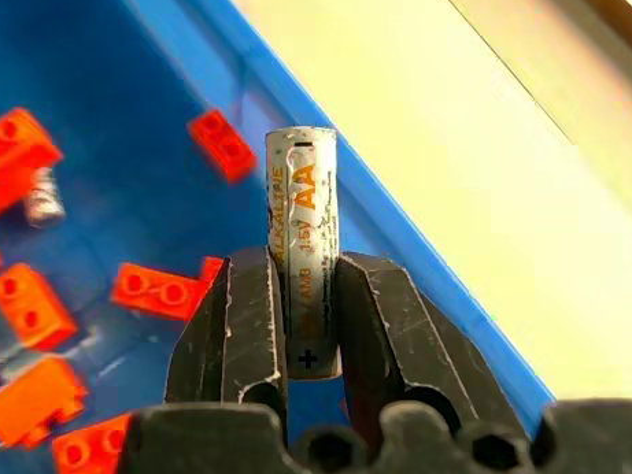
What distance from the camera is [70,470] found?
0.583 feet

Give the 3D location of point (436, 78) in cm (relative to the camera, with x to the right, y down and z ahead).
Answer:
(5.7, -7.6, 26.6)

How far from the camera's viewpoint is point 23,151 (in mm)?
186

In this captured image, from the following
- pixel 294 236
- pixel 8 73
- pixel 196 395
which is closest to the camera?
pixel 196 395

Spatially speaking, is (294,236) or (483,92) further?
(483,92)

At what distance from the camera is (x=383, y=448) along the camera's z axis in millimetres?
60

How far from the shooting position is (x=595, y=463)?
0.059 meters

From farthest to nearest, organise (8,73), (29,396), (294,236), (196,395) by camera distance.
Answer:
1. (8,73)
2. (29,396)
3. (294,236)
4. (196,395)

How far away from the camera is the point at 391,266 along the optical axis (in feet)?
0.320

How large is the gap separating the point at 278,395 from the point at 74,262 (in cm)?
17.9

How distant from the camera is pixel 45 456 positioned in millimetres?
194

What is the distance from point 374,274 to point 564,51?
0.234m

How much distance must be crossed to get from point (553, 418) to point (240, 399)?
0.037 metres

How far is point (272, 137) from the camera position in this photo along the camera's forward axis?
0.108 m

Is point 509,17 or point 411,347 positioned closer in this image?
point 411,347

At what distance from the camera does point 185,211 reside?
22.9 cm

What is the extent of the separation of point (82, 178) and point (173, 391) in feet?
0.613

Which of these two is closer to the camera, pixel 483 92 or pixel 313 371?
pixel 313 371

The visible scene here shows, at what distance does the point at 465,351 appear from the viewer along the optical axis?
73 mm

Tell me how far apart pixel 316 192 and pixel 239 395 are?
0.050 metres

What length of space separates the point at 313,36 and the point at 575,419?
23.6 centimetres

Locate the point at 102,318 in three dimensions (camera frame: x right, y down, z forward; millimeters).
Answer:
(-87, 33, 212)

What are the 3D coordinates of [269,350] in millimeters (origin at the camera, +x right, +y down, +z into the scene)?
(-6, 15, 69)
